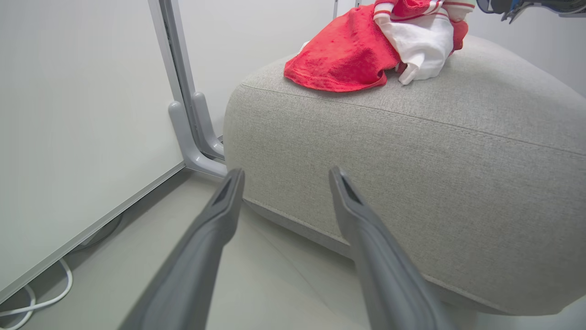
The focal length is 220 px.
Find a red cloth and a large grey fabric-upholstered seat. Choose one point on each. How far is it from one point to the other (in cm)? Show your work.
Red cloth: at (340, 63), depth ~ 28.1 cm
Large grey fabric-upholstered seat: at (456, 147), depth ~ 23.5 cm
Difference across the image ~ 15.6 cm
Depth difference = 28.1 - 23.5 = 4.6 cm
Total distance = sqrt(difference across the image**2 + depth difference**2) = sqrt(15.6**2 + 4.6**2) = 16.3 cm
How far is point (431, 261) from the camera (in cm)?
29.6
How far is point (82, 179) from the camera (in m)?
0.404
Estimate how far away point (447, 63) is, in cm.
33.1
